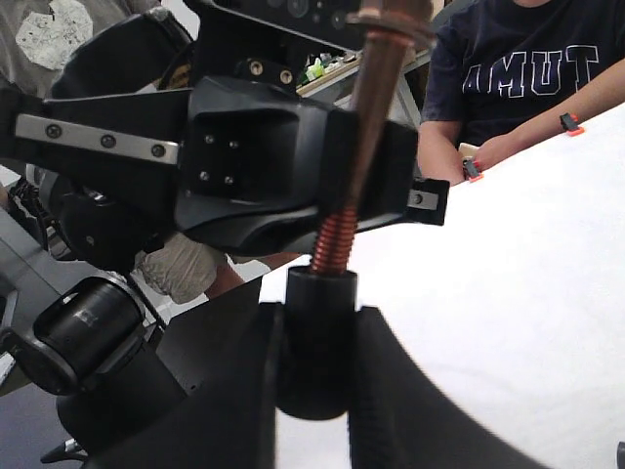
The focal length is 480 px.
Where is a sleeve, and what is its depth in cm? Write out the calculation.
Position in the image: (443, 105)
Endpoints: (443, 26), (443, 120)
Size in the image = 120 - 26 = 94 px
Physical size: about 18.9 cm
Depth = focal length * physical size / size in the image = 480 * 18.9 / 94 = 96.5 cm
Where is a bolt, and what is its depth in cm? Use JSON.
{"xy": [53, 131], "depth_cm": 13.9}
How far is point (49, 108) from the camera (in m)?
0.139
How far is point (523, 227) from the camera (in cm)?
48.1
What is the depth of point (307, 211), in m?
0.114
